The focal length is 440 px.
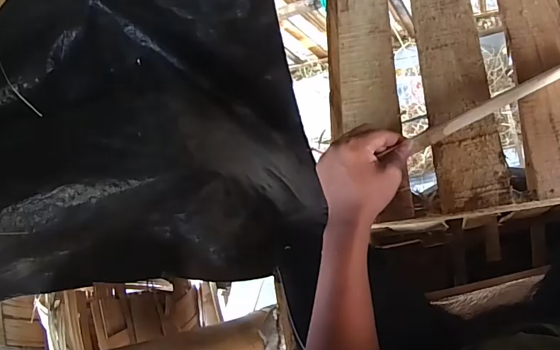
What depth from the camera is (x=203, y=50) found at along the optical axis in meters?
0.934

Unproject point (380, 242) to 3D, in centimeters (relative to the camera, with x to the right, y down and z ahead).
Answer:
(18.1, 12.5, 78.1)

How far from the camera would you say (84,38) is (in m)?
0.812

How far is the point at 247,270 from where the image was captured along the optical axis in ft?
2.913

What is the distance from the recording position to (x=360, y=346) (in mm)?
419

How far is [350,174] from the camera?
457mm

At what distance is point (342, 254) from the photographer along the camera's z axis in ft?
1.482

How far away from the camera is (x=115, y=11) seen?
86.9cm

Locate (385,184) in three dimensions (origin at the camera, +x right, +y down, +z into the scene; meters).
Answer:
(0.112, 0.010, 0.454)

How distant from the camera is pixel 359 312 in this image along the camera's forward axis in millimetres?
437

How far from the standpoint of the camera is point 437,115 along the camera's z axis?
1.672 feet

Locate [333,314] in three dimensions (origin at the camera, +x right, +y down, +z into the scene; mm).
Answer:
(50, 145, 439)
